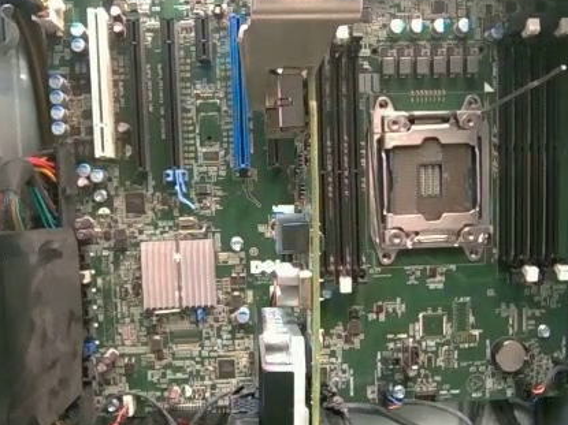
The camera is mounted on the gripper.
The camera is separated from the motherboard located at (440, 325) by 34.4 cm.
The depth of pixel (492, 127) is 34.4 cm.
In camera coordinates, pixel (23, 298) has a depth of 23.0 cm.
The photo places pixel (501, 321) at a depth of 34.7 cm.
The distance between the lens and pixel (461, 48) is 34.1 cm.
Pixel (181, 339) and pixel (501, 321) sit about 20.5 cm from each other.
Between the motherboard located at (440, 325) and pixel (0, 414), the distance is 25.4 cm.
Along the camera's viewing axis, pixel (181, 339) is 33.2 cm out.
